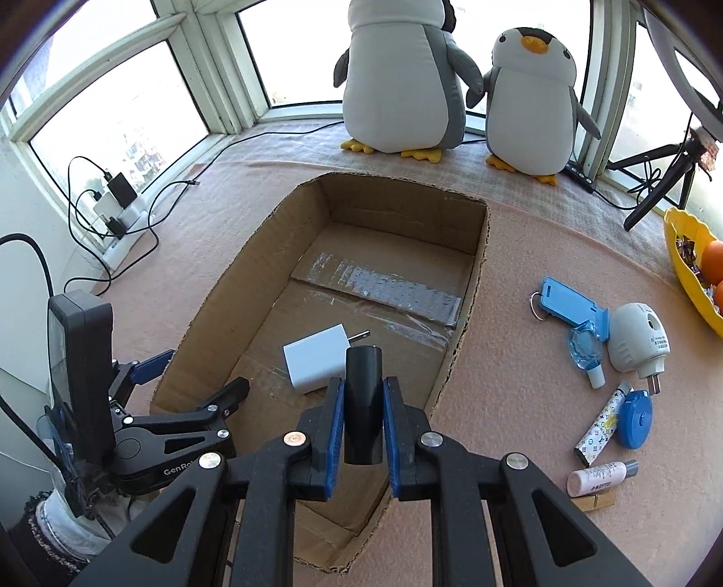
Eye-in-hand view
(1) Estimate the distance from the camera to pixel <288, 160>.
Solution: 378 millimetres
(2) Estimate the distance from the camera to the blue card holder at pixel <569, 309>.
Solution: 190 millimetres
(3) Estimate the distance from the camera to pixel <485, 393>.
Solution: 181 millimetres
(4) Estimate the distance from the camera to the small blue bottle at pixel <587, 356>.
Solution: 164 millimetres
